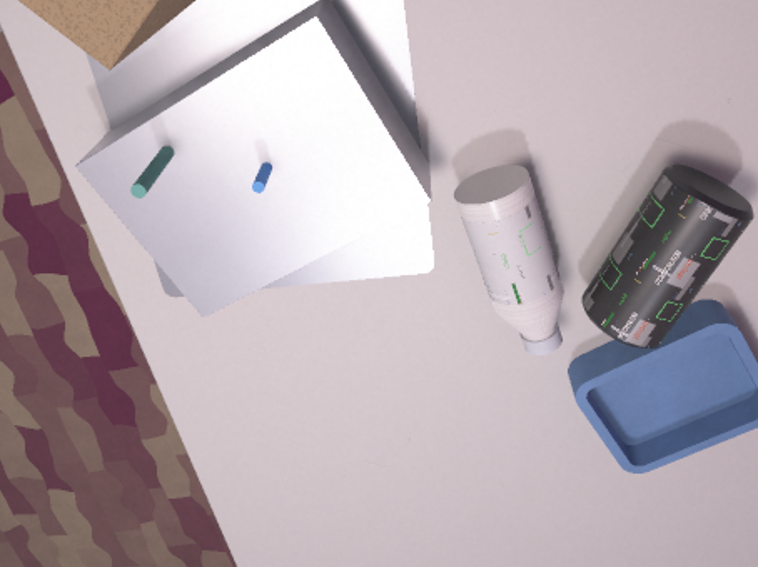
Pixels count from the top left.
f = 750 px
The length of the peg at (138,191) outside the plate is 60 mm.
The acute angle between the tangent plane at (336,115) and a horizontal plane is 0°.
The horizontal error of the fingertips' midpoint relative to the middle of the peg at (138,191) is 166 mm.
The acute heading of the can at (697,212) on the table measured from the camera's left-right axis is 68°.
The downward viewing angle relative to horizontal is 58°.
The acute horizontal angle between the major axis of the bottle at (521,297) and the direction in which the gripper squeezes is 68°.
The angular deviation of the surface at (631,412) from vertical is 90°.
